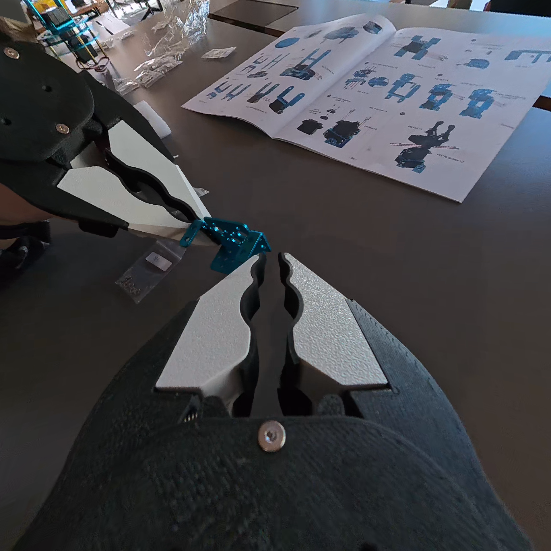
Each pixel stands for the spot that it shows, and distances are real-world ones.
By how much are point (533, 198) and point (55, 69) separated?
0.335 metres

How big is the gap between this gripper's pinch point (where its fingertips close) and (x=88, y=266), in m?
0.205

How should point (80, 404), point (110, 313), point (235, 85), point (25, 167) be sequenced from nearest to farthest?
point (25, 167) < point (80, 404) < point (110, 313) < point (235, 85)

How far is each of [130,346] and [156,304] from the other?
0.037m

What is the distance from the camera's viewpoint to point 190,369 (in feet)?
0.225

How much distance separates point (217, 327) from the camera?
8.3cm

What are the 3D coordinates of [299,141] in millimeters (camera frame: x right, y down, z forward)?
(27, -153, 263)

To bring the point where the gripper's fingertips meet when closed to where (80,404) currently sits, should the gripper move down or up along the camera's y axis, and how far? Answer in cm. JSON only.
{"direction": "down", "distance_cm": 10.6}

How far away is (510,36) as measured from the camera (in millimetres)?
283

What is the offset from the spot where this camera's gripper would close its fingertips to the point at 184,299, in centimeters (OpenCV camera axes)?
(-7.4, 3.3, 4.0)

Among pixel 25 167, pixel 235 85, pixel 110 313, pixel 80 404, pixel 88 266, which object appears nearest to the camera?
pixel 25 167

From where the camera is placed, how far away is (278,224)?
212 mm

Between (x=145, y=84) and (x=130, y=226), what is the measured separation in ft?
1.533

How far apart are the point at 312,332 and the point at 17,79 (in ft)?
0.678

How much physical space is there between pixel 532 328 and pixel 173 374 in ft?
0.633

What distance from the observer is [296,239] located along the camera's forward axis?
0.200 m

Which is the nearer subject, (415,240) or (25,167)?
(25,167)

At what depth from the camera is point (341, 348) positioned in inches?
2.93

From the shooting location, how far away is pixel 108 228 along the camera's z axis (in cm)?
17.1

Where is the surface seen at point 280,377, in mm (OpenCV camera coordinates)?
(3, 66, 150)

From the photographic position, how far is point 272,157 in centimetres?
26.3

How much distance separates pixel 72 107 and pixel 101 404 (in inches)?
6.86

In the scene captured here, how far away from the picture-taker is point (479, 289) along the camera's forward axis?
152 mm

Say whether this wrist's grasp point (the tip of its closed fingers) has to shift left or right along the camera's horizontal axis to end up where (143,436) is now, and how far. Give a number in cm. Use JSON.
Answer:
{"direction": "left", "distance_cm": 2.9}

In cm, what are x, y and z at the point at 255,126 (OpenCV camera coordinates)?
(-2.6, -19.4, 30.0)

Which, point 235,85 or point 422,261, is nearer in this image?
point 422,261

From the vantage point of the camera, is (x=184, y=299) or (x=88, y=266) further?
(x=88, y=266)
